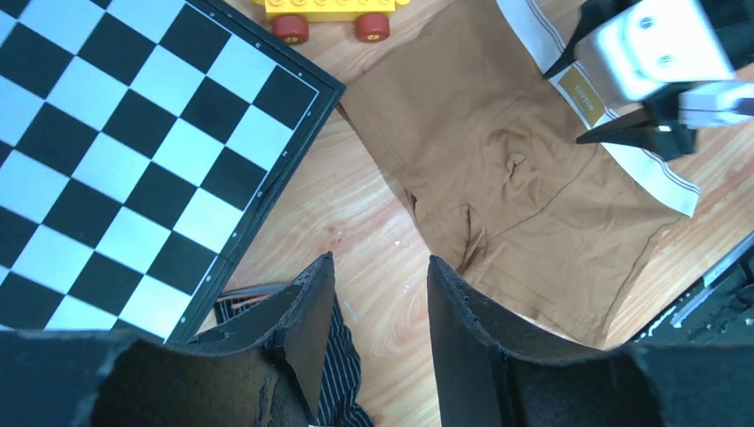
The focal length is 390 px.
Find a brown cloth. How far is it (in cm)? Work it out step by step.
Position in the image: (535, 215)
Opposite edges: (433, 252), (581, 122)
Size in pixels = sqrt((581 - 433)**2 + (252 - 122)**2) = 197 px
Actual size ~ 18.9 cm
Depth = focal length * actual size / size in pixels = 390 * 18.9 / 197 = 37.4 cm
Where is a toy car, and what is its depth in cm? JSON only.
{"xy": [370, 18], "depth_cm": 29.0}
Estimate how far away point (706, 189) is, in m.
0.412
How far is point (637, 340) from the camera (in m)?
0.409
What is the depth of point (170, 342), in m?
0.279
